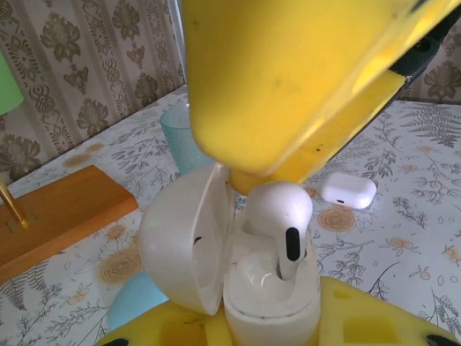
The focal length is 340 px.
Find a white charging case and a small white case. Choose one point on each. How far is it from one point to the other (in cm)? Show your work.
White charging case: at (202, 255), depth ≈ 6.5 cm
Small white case: at (353, 191), depth ≈ 37.0 cm
Gap in the image plane ≈ 10.1 cm
Depth gap = 37.0 - 6.5 = 30.5 cm
Straight-line distance = sqrt(gap in the image plane^2 + depth gap^2) = sqrt(10.1^2 + 30.5^2) = 32.1 cm
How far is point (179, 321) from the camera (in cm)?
6.8
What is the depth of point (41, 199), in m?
0.412
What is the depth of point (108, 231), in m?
0.377
